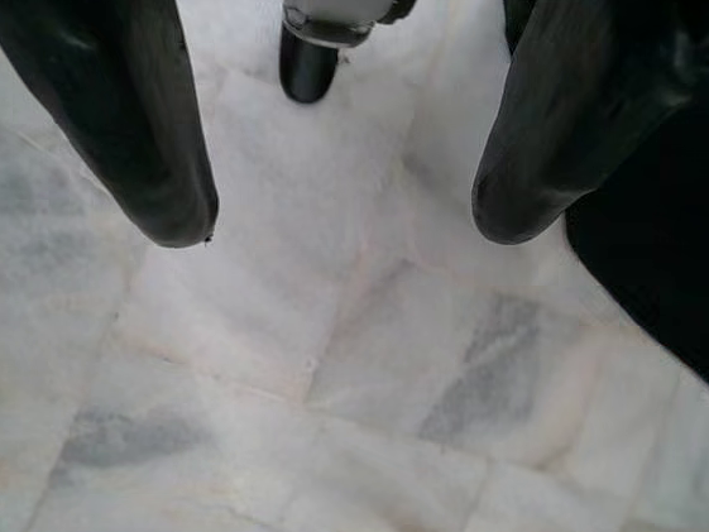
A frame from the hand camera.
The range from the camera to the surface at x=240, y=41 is 60.5 cm.
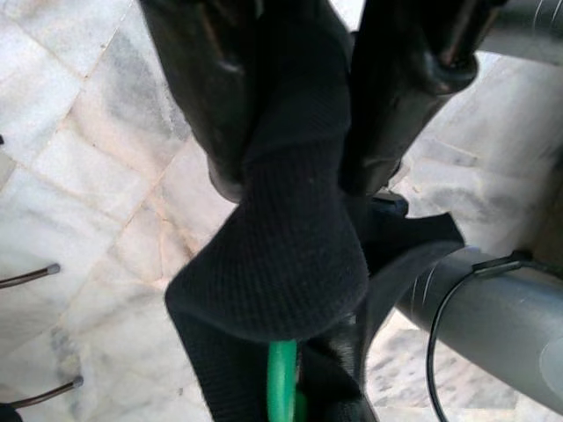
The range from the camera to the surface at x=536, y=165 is 86.0 cm.
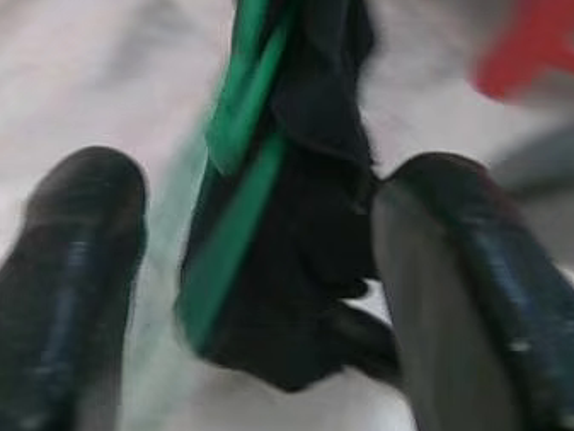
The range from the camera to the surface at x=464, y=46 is 106.7 cm.
